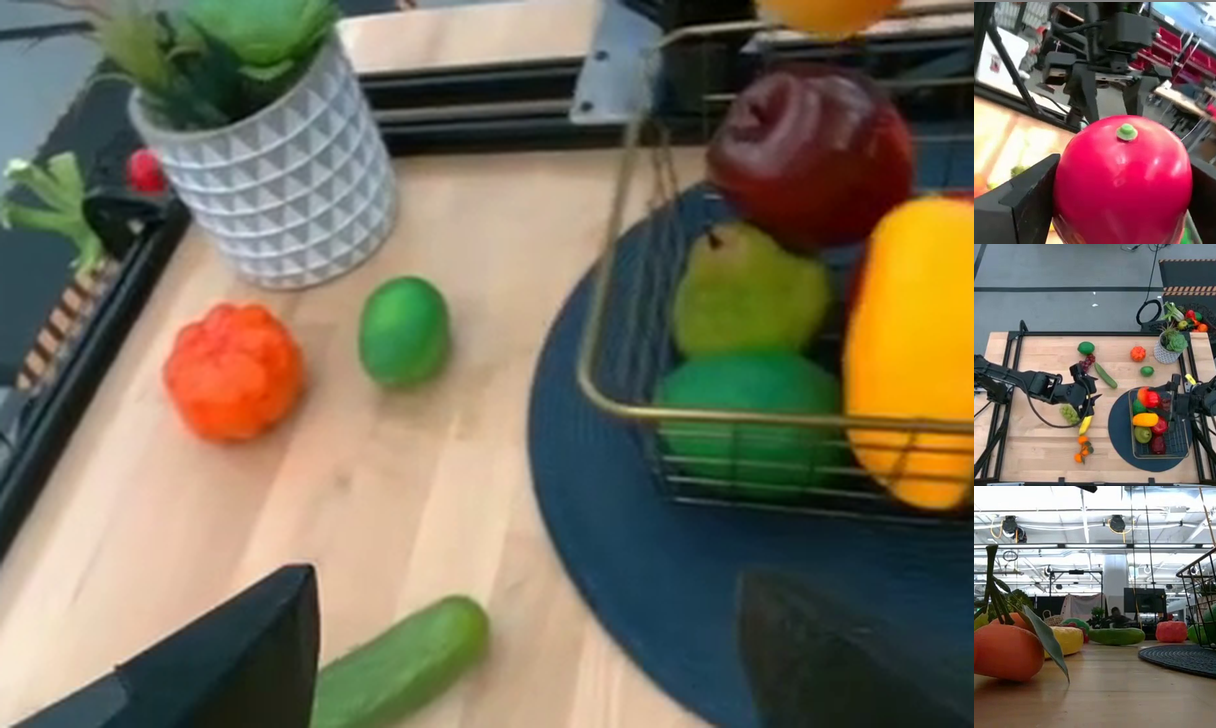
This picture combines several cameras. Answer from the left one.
the cucumber at (391,673) relative to the jaws, all three axes please
Report lengths in millimetres.
Answer:
35 to the left, then 152 down, then 210 forward
